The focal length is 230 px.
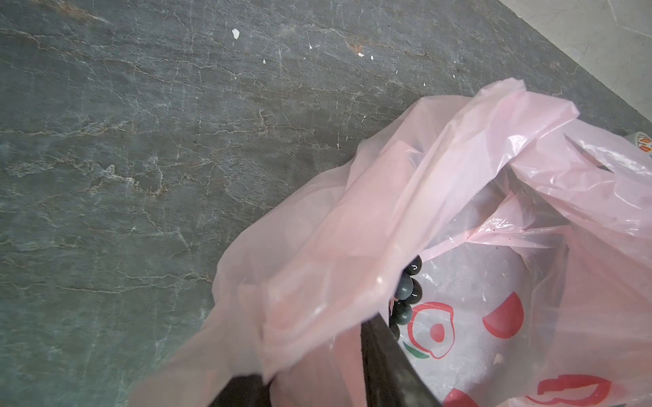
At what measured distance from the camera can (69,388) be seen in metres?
0.12

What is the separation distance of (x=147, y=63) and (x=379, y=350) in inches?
9.34

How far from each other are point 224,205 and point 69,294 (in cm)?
9.6

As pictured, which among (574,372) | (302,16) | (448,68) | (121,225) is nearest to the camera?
(121,225)

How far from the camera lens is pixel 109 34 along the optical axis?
0.574ft

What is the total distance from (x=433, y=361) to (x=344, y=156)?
0.603 ft

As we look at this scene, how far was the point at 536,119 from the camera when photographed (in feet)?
0.45

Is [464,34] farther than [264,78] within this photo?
Yes

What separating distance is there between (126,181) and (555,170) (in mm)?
304

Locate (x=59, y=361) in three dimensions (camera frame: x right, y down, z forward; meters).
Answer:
(-0.147, 0.086, 0.126)

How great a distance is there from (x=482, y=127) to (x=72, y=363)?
247mm

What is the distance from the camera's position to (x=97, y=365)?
130 mm

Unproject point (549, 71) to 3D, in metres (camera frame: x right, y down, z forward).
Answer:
(0.387, -0.200, 0.393)

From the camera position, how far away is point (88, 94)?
0.16 meters

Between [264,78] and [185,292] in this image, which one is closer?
[185,292]

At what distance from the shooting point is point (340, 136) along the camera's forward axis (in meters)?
0.22

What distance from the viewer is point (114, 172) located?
155mm

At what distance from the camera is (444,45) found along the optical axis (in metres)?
0.31

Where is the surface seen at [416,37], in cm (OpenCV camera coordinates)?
(11.6, -19.0, 29.4)

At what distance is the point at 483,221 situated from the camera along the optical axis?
9.45 inches

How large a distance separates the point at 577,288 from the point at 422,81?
24.4cm

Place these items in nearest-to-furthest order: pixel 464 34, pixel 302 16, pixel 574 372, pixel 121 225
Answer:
1. pixel 121 225
2. pixel 574 372
3. pixel 302 16
4. pixel 464 34
